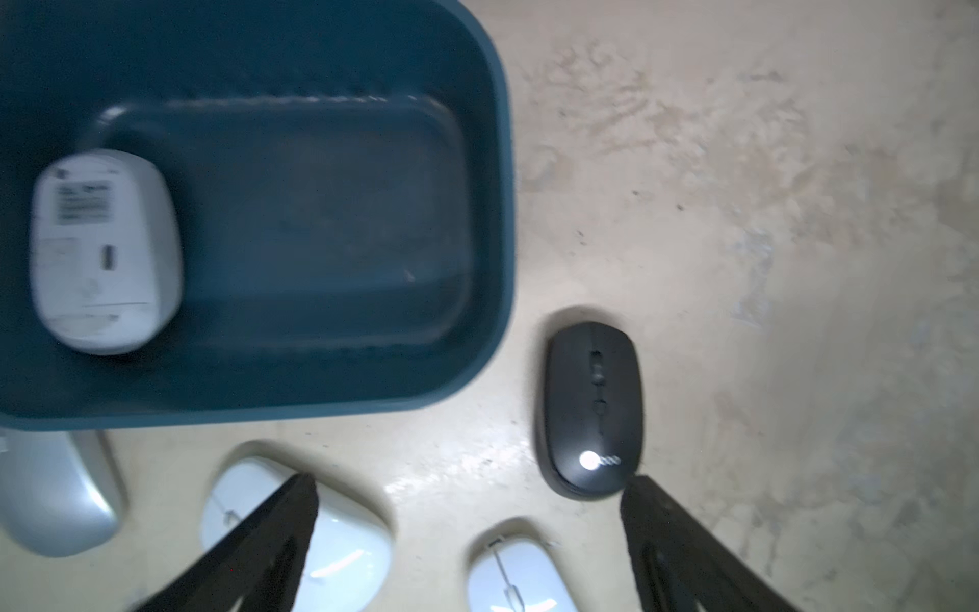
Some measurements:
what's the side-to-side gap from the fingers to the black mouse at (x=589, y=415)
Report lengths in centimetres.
Roughly 6.2 centimetres right for the black mouse at (x=589, y=415).
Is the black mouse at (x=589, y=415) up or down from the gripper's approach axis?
In the gripper's frame, the vertical direction toward the black mouse at (x=589, y=415) is down.
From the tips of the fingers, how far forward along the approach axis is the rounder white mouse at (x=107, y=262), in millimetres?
84 millimetres or so.
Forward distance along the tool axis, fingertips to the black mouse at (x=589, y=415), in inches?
Still 3.0 inches.
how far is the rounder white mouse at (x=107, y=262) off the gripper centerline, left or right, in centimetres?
From here, 16.7 centimetres left.
